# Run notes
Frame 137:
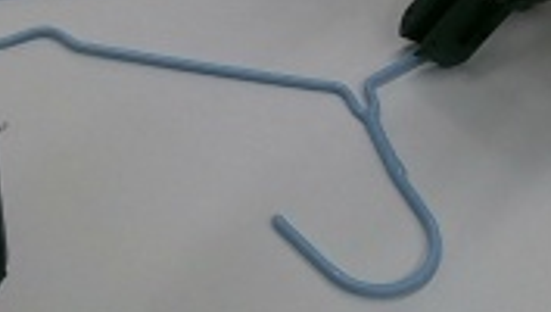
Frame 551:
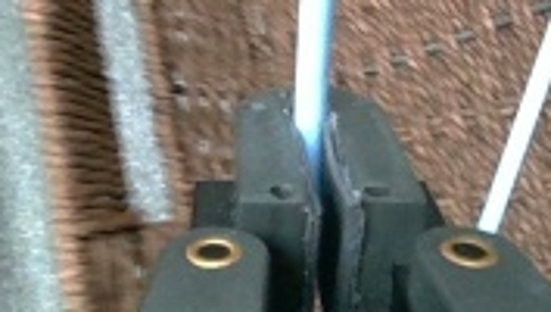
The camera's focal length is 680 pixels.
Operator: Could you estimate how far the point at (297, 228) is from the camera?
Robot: Approximately 80mm.
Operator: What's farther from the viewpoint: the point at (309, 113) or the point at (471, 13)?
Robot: The more distant is the point at (471, 13).
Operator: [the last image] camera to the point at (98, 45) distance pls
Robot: Close to 186mm.
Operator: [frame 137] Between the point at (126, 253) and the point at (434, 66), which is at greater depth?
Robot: The point at (434, 66) lies farther out.
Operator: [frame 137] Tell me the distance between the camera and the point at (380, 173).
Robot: 277mm, roughly.
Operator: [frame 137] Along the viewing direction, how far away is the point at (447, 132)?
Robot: It's 293mm away.
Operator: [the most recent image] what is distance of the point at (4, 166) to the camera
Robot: The point at (4, 166) sits about 1094mm away.
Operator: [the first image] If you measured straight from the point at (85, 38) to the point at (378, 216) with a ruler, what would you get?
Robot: Roughly 160mm.
